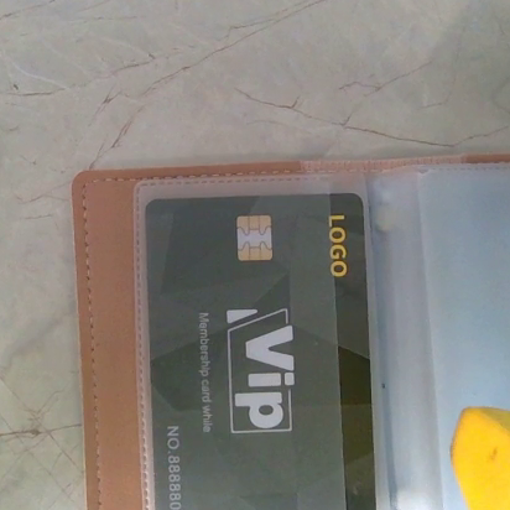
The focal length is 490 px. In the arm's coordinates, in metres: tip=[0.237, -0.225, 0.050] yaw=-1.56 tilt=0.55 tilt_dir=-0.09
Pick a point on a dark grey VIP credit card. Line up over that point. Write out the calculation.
Dark grey VIP credit card: at (264, 447)
Where the gripper would land: (202, 402)
Offset right in the image ≈ 0.015 m
Offset up in the image ≈ -0.011 m
Image right, in the arm's axes = (cos(yaw), sin(yaw)) = (cos(-1.56), sin(-1.56)) = (0.011, -1.000)
Image up, in the arm's axes = (-sin(yaw), cos(yaw)) = (1.000, 0.011)
Move = offset right × image right + offset up × image up = 0.015 × (0.011, -1.000) + (-0.011) × (1.000, 0.011) = (-0.011, -0.015) m
Target = tip + move = (0.237, -0.225) + (-0.011, -0.015) = (0.226, -0.240) m
Distance to move = √((-0.011)² + (-0.015)²) = 0.019 m
Lined up before moving (within 0.02 m)? 0.019 < 0.02, so yes
